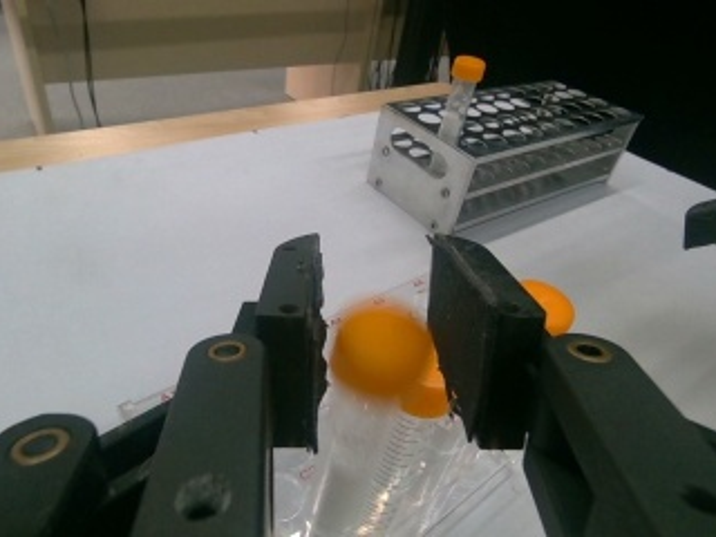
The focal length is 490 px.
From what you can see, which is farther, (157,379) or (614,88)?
(614,88)

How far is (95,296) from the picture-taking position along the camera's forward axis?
283mm

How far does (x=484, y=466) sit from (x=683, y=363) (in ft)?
0.560

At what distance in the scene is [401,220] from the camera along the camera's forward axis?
15.94 inches

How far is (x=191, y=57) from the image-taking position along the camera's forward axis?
152.3 centimetres

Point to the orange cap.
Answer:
(381, 347)

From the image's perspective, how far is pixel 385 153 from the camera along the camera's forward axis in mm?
412

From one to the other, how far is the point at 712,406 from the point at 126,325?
0.345 m

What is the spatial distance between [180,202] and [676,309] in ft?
1.246

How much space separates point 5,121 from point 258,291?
2092mm

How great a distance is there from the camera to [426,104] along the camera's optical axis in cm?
41.4

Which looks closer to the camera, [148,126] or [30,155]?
[30,155]

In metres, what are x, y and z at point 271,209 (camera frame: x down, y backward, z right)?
(-0.048, -0.387, -0.070)

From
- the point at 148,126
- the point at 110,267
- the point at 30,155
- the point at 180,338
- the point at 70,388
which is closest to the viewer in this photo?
the point at 70,388

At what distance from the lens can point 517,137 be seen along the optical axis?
0.387 meters

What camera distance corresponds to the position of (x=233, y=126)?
53.1cm

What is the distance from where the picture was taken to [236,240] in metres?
0.349

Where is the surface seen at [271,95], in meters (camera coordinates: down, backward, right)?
(-0.883, -2.447, -0.441)
